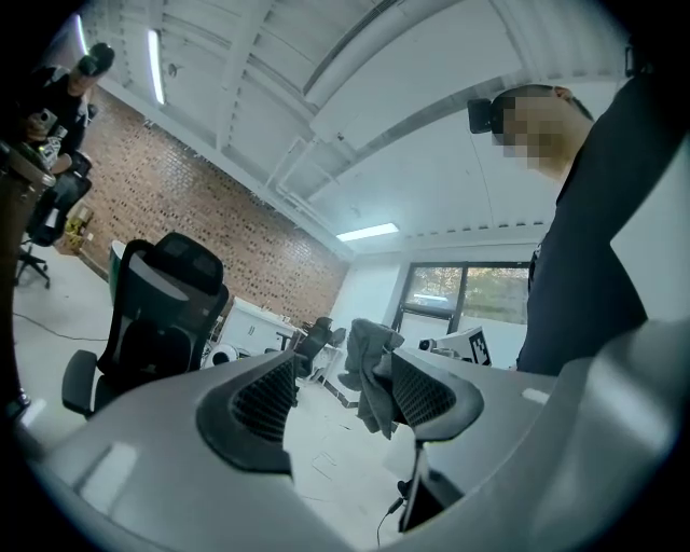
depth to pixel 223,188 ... 2.15 m
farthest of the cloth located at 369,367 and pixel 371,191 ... pixel 371,191
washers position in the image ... no washers in this image
